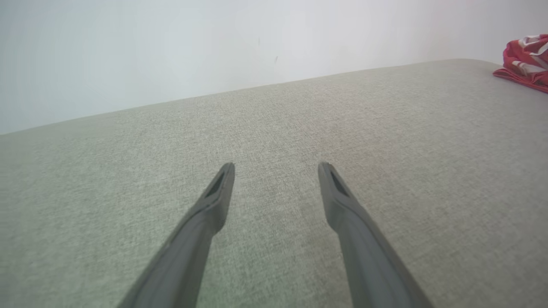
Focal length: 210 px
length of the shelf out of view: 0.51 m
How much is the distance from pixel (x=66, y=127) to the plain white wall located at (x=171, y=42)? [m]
0.262 m.
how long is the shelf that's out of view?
the shelf is 0.51 m long.
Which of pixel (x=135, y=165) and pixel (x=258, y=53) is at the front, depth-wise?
Pixel (x=135, y=165).
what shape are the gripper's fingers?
long and tapered
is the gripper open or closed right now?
the gripper is open.
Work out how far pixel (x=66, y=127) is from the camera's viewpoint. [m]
0.232 m.
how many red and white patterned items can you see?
there's one.
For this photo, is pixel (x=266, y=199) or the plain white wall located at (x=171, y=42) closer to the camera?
Pixel (x=266, y=199).
